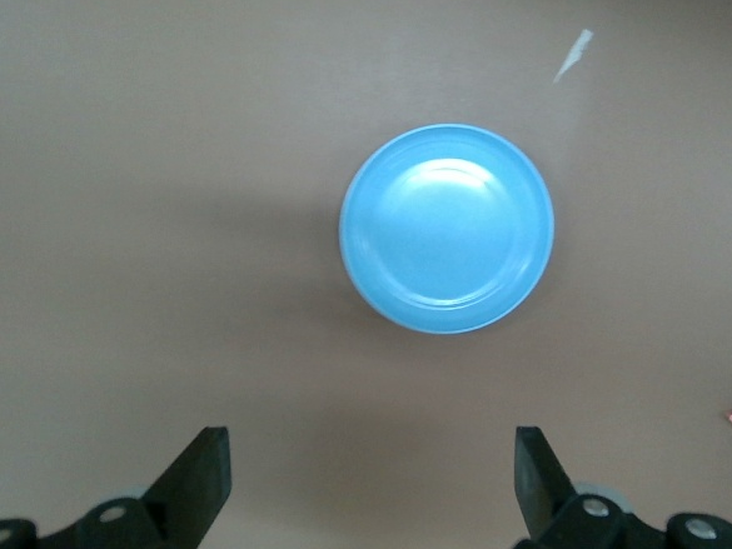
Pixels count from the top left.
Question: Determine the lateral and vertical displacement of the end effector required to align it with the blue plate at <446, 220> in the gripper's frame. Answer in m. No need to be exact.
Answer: right: 0.05 m / up: 0.07 m

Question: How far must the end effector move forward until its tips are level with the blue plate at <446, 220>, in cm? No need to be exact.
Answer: 31 cm

